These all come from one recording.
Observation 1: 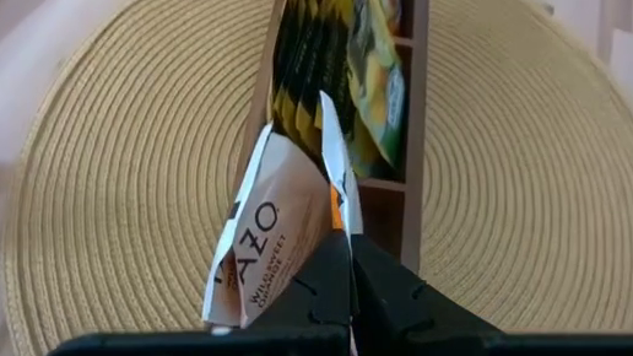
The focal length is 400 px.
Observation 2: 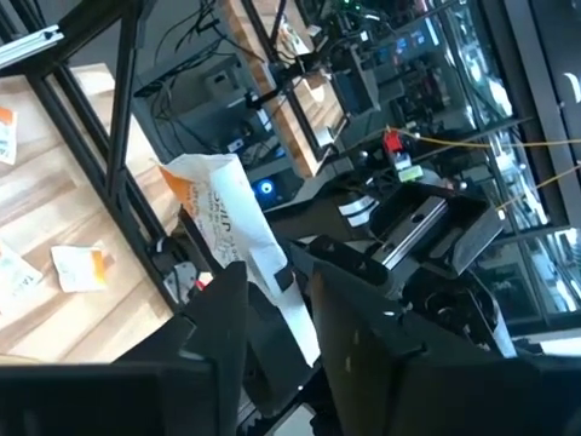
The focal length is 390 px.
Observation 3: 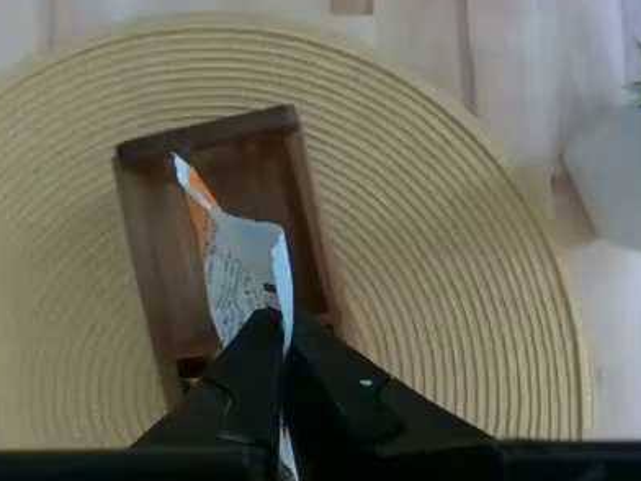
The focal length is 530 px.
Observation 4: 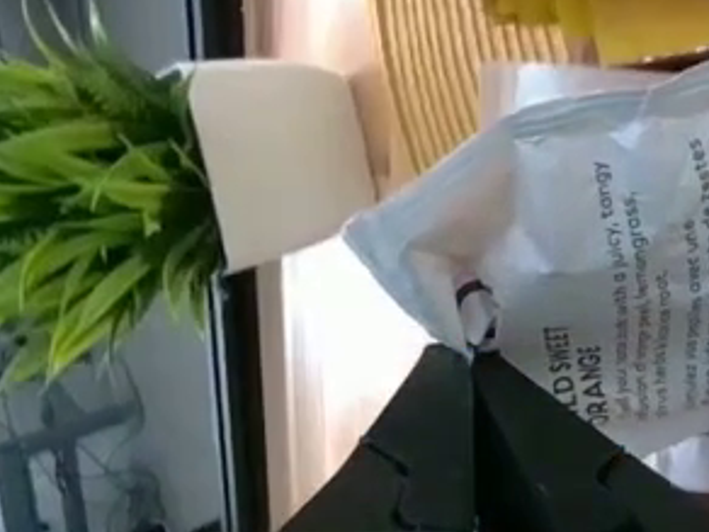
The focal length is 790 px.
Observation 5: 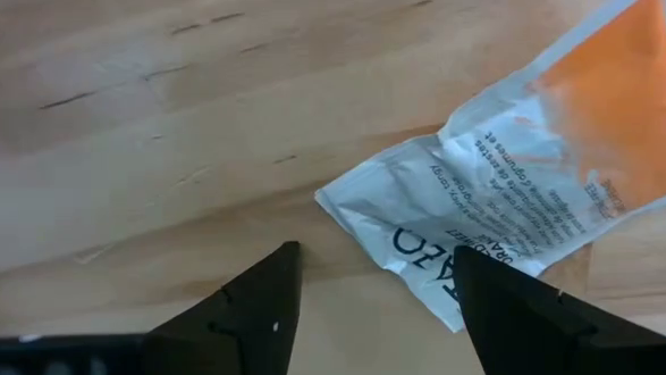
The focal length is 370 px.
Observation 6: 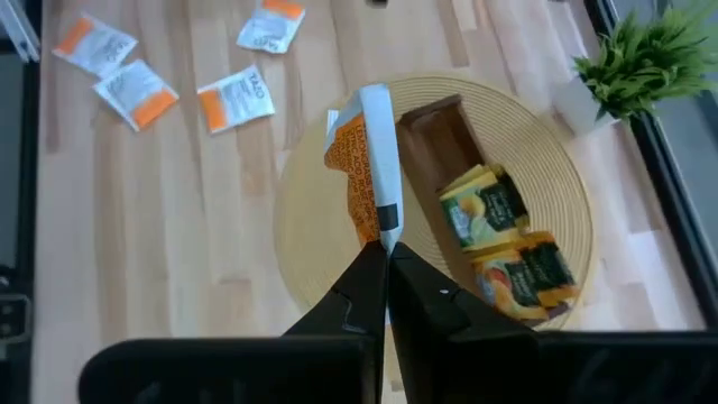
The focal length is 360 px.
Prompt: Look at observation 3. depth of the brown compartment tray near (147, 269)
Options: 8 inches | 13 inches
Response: 8 inches

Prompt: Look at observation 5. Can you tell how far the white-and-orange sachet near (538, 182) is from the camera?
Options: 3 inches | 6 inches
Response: 3 inches

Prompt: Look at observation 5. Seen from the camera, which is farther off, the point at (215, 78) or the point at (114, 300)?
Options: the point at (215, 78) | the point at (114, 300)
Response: the point at (114, 300)

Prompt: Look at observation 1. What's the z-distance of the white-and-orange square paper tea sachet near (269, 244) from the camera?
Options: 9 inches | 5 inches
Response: 5 inches

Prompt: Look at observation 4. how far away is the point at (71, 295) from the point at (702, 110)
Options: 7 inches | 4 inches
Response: 7 inches

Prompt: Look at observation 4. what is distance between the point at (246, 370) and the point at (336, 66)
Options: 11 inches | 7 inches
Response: 7 inches

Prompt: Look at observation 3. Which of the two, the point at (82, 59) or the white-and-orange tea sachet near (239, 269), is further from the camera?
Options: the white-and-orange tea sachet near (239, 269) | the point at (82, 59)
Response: the point at (82, 59)

